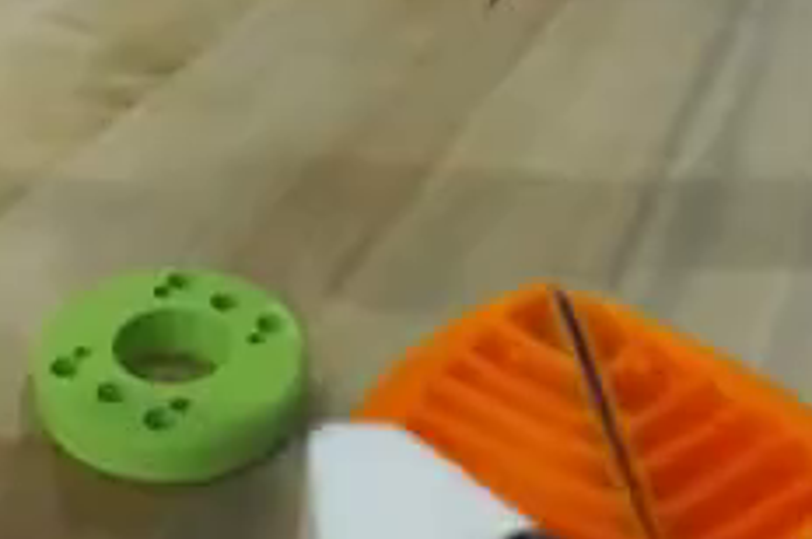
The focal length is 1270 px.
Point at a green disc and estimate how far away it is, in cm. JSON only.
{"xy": [169, 351], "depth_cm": 43.1}
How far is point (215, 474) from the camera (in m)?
0.389
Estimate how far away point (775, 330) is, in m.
0.457
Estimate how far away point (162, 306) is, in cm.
43.0
